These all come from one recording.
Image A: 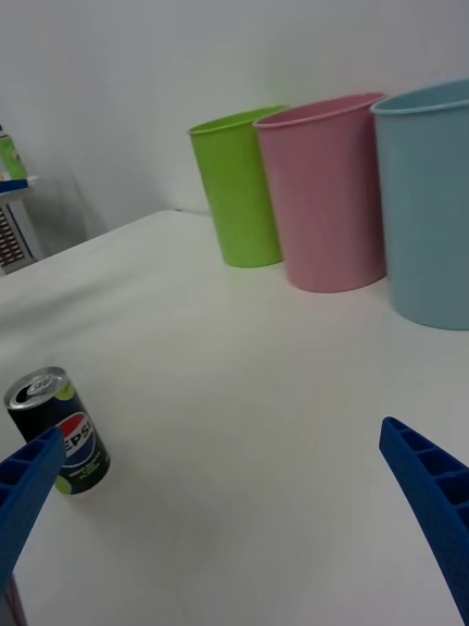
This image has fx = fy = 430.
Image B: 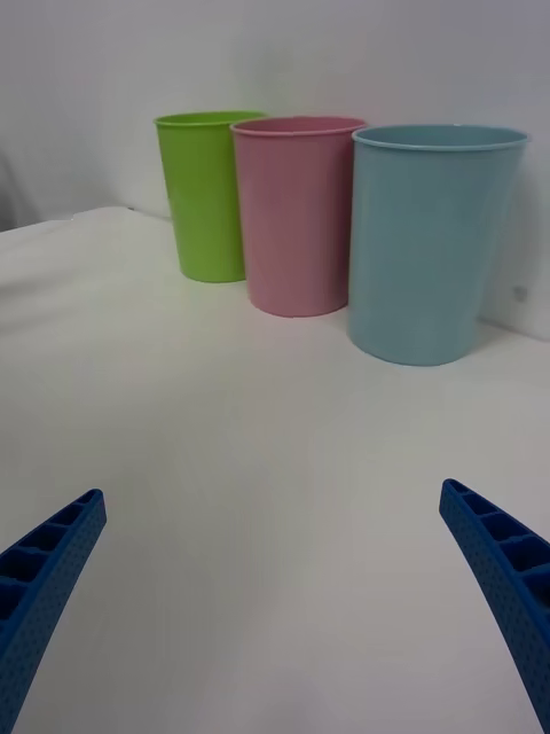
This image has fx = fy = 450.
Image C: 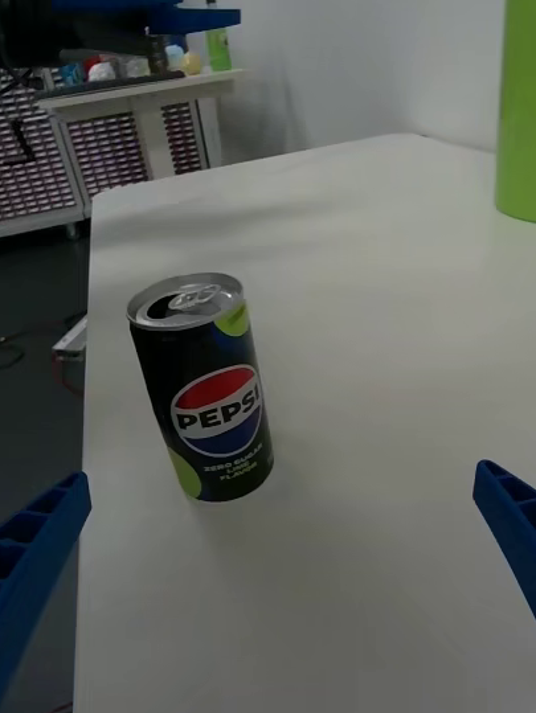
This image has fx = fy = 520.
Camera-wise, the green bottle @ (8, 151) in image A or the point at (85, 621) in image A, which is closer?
the point at (85, 621) in image A

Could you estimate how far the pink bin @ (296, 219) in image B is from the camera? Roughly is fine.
52 cm

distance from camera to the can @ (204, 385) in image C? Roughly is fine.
22 cm

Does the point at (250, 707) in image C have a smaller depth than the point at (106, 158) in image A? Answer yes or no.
yes

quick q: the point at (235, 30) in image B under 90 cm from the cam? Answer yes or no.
yes

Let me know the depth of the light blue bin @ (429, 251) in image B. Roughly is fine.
42 cm

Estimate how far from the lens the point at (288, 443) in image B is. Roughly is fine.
40 cm

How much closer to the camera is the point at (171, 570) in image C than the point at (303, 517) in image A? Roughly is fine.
7 cm

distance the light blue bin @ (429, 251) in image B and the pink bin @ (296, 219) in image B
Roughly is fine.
17 cm

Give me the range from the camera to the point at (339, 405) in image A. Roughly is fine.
39 cm

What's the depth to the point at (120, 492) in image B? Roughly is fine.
36 cm

